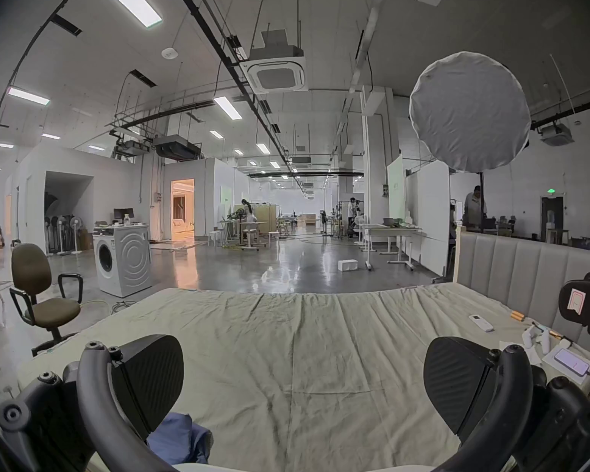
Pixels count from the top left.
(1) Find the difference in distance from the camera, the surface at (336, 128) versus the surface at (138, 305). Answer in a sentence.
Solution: The camera's distance to the surface at (336, 128) is greater than its distance to the surface at (138, 305) by 6.70 m.
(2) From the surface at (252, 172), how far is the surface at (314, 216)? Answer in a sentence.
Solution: The 3D distance between the surface at (252, 172) and the surface at (314, 216) comes to 2.98 m.
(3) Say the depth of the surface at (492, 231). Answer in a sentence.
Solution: Relative to the camera, the surface at (492, 231) sits at a depth of 3.03 m.
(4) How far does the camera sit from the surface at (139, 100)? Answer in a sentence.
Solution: Relative to the camera, the surface at (139, 100) sits at a depth of 5.26 m.
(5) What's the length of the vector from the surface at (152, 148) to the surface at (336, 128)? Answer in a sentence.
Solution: The distance separating the surface at (152, 148) and the surface at (336, 128) is roughly 6.98 m.
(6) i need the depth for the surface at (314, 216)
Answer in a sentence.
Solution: From where the picture was taken, the surface at (314, 216) is about 8.15 m away.
